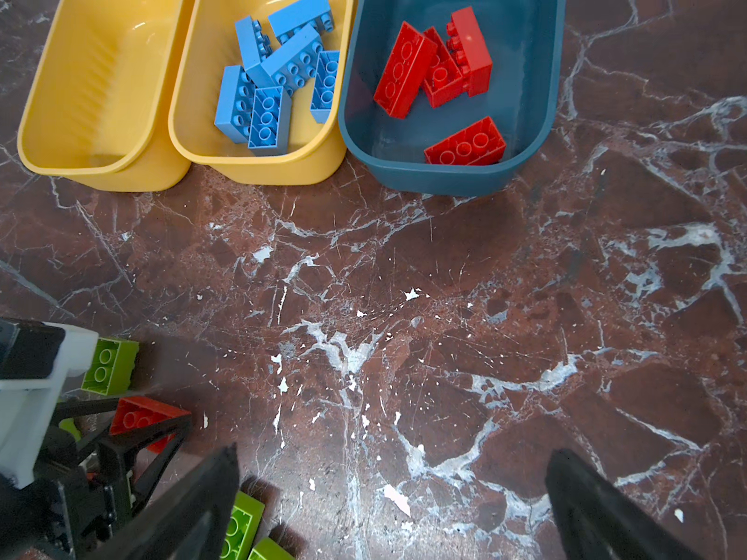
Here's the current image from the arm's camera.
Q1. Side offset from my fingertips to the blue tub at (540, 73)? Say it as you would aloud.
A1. one hundred thirty millimetres to the right

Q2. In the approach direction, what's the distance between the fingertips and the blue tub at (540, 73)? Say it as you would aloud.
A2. two hundred forty-three millimetres

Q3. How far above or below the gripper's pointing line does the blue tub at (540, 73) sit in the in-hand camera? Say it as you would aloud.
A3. one hundred fourteen millimetres up

